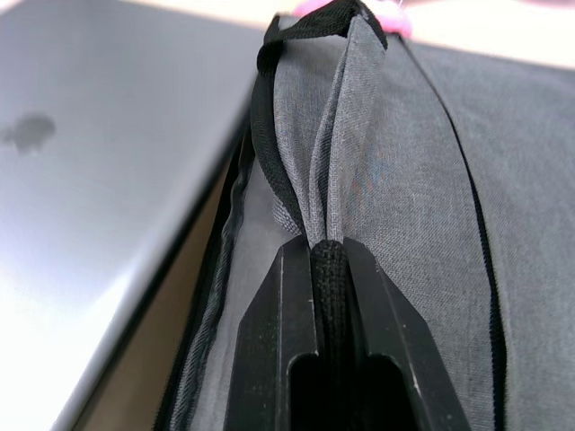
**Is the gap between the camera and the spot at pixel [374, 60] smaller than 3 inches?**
nope

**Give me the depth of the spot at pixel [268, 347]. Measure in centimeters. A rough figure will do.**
6 centimeters

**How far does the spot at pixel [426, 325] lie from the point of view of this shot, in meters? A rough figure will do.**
0.07 meters

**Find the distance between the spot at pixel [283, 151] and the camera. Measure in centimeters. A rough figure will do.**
11 centimeters

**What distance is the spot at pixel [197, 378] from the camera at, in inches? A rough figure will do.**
5 inches

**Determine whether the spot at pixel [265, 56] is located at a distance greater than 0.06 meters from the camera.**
yep

